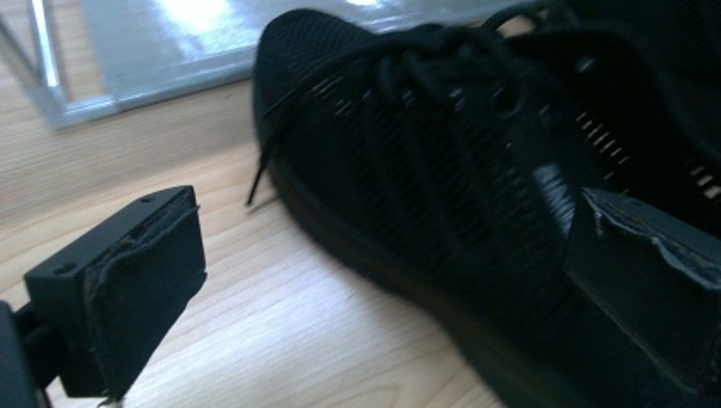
further back: the spot at (476, 189) or the spot at (640, 376) = the spot at (476, 189)
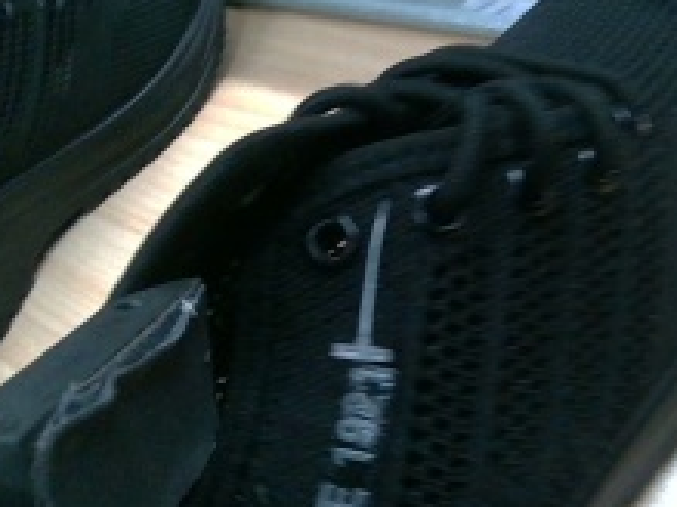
further back: the spot at (270, 270) or the spot at (190, 97) = the spot at (190, 97)
